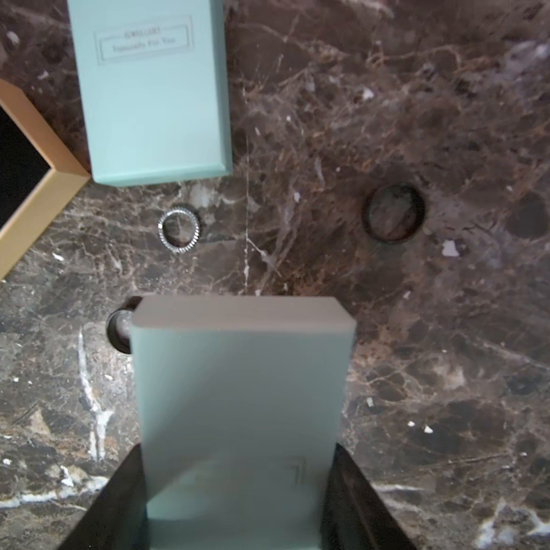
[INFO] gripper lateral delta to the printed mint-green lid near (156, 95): 2.8 centimeters left
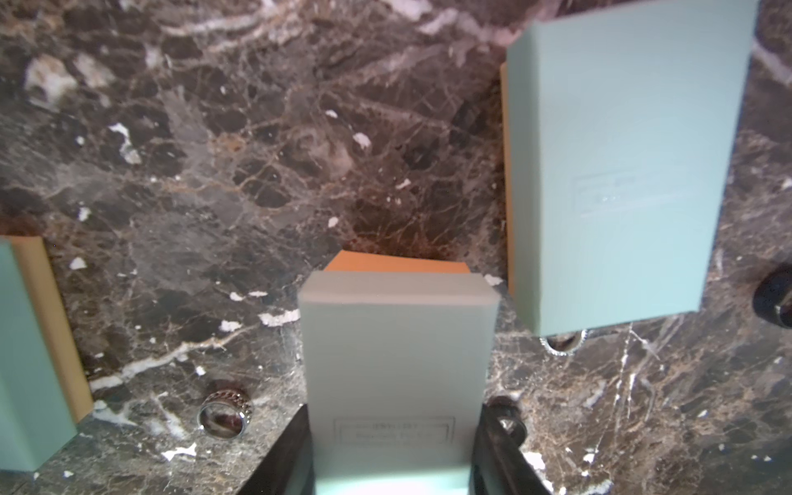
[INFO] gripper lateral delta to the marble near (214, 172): 6.3 centimeters left
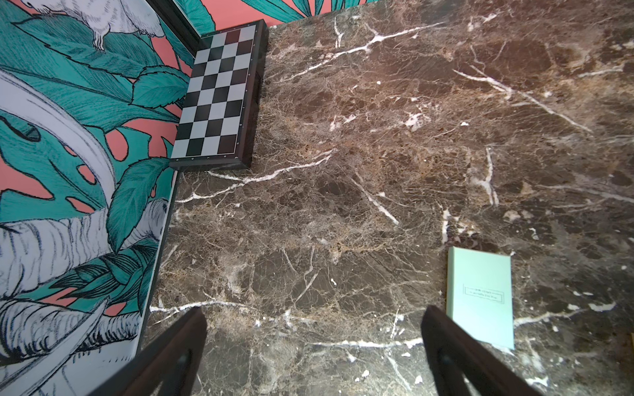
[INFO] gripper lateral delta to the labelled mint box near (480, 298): 16.8 centimeters right
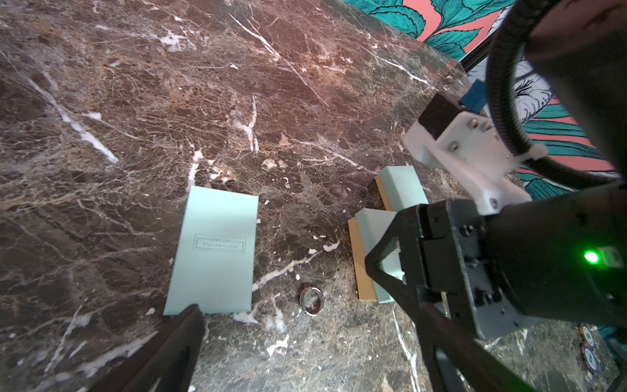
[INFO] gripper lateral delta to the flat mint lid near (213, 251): 6.5 centimeters left
